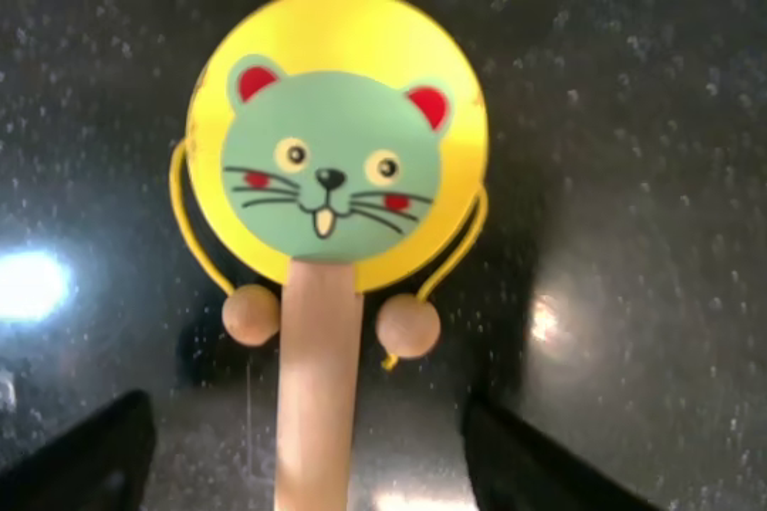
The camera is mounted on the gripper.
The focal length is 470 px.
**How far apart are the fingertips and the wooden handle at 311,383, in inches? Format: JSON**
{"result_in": 0.7}

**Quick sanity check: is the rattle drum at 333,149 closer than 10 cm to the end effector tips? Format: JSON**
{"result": true}

